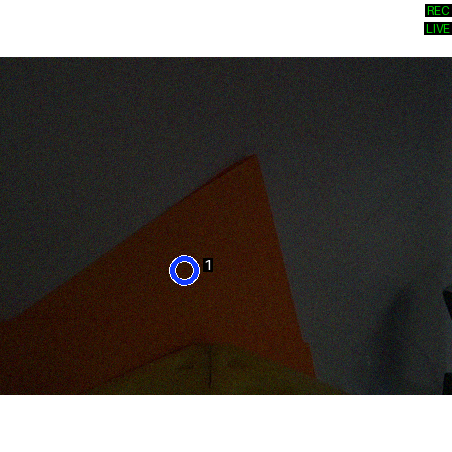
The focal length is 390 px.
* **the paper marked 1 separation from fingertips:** 2.6 centimetres
